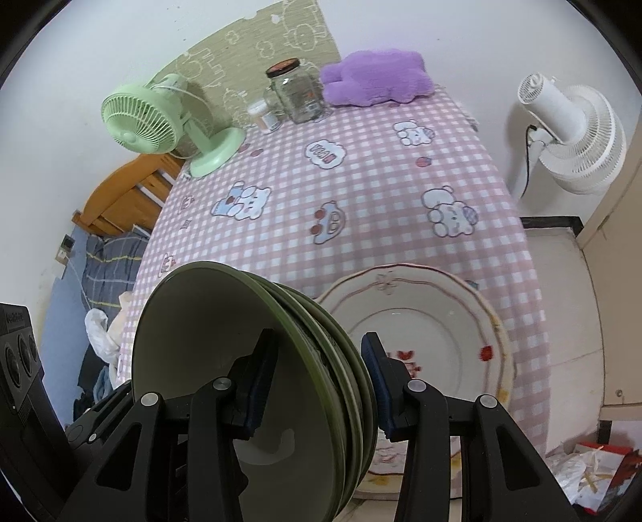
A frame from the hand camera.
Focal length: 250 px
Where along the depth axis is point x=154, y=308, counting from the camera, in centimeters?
10.6 centimeters
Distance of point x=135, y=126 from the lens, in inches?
12.3 inches
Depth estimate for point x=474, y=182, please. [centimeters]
27.1 centimeters
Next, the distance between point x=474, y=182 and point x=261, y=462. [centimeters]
37.4 centimeters
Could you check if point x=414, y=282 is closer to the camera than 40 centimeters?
Yep
